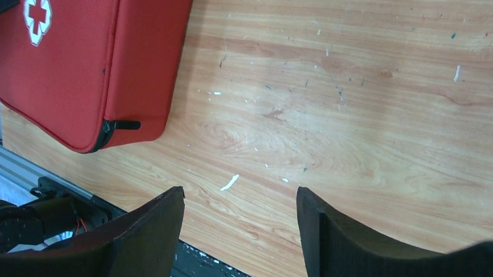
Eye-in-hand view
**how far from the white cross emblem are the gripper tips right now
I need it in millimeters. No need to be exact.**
305mm

